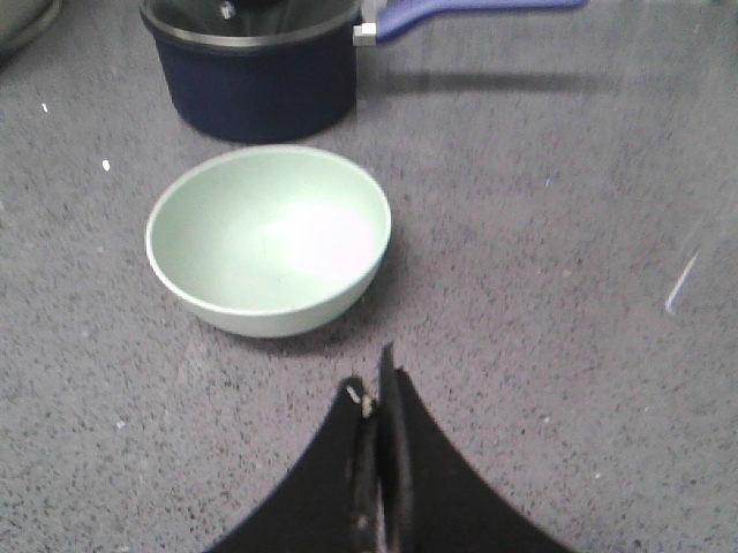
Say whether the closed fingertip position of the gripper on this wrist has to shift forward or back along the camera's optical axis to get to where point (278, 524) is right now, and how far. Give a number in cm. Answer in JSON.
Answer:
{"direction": "back", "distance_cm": 5.0}

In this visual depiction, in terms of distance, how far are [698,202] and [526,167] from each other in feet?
0.389

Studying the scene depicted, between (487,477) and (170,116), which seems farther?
(170,116)

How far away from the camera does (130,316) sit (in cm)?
33.7

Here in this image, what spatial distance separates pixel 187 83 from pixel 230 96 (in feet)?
0.107

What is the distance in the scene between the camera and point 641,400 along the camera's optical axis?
29.7 cm

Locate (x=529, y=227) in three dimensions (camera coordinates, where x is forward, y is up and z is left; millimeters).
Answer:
(382, 25, -106)

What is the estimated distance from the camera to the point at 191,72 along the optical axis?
41.3 cm

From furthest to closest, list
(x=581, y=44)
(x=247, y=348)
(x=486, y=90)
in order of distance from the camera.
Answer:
1. (x=581, y=44)
2. (x=486, y=90)
3. (x=247, y=348)

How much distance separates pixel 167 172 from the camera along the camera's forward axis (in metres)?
0.428

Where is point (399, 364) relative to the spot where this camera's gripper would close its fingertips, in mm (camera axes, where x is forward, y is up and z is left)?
(195, -24, -14)

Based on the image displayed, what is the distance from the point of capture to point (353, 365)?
312 millimetres

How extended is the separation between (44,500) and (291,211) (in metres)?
0.209

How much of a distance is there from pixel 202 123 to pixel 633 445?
1.220 ft

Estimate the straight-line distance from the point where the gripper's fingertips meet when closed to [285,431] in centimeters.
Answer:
18.3

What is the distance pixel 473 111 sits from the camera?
0.477m

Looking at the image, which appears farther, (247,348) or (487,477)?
(247,348)

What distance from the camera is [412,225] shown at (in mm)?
387

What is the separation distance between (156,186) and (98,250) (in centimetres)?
6.9

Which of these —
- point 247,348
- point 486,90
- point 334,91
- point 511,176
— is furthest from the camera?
point 486,90

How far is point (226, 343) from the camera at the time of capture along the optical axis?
1.061 ft

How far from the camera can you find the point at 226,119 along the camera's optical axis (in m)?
0.439

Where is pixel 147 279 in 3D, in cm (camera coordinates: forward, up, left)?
(35.7, -0.9, 14.2)

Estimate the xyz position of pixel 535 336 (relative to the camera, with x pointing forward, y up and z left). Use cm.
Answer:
(32.3, -4.2, -9.3)

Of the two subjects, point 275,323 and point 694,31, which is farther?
point 694,31

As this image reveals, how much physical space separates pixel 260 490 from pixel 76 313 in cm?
16.1

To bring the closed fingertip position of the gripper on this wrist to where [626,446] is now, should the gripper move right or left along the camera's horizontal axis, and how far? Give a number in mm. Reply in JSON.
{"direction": "right", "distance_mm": 124}
